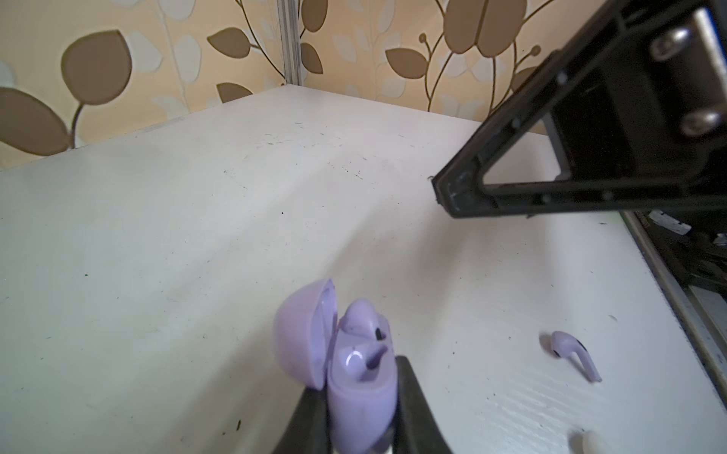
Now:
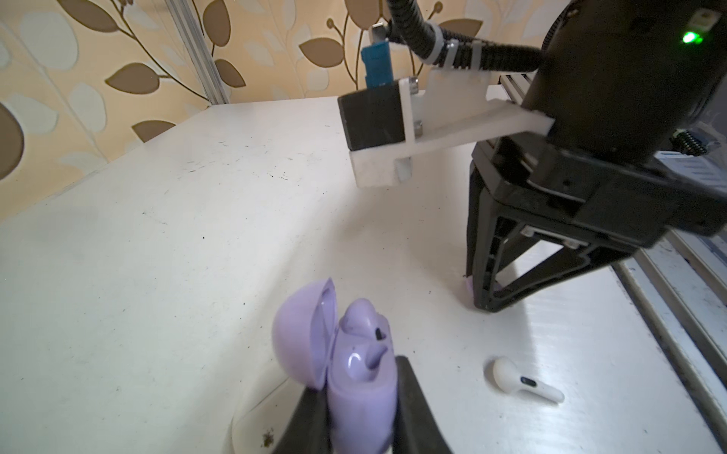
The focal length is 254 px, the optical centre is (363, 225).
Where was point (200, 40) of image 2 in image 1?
[294, 21]
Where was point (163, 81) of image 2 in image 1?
[252, 50]
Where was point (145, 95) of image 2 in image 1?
[235, 59]
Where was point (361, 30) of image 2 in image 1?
[451, 52]
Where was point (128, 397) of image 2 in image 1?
[214, 347]
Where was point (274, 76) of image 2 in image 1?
[352, 72]
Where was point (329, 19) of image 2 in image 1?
[423, 34]
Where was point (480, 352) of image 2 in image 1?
[563, 417]
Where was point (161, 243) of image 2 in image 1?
[242, 206]
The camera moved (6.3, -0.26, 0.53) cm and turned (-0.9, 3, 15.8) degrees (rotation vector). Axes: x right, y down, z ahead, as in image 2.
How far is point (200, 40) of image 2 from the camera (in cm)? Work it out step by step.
Match in image 1: (294, 21)
Lens distortion: small, but non-square pixels can throw off triangulation
Depth ≈ 63.7 cm
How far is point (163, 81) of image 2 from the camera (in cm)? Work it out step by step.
Match in image 1: (252, 50)
Lens distortion: small, but non-square pixels can throw off triangulation
Depth ≈ 57.8 cm
